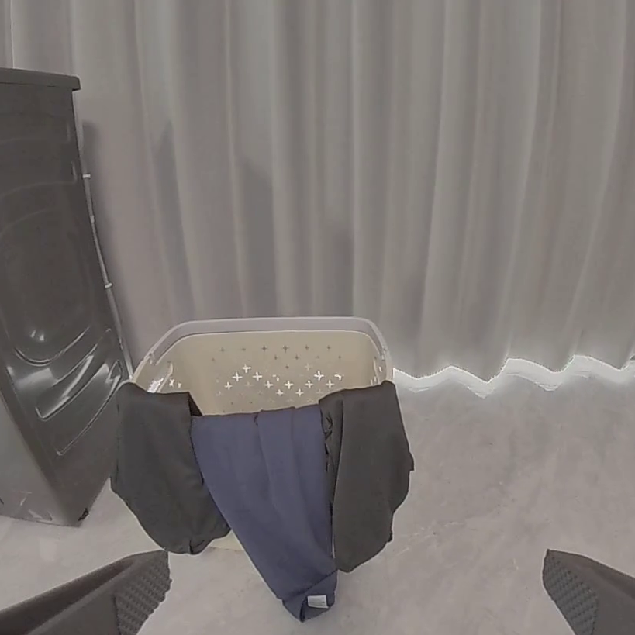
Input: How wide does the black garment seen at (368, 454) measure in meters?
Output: 0.112
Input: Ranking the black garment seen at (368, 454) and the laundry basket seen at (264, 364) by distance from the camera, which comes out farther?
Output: laundry basket
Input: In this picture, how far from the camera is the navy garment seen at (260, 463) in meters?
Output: 0.515
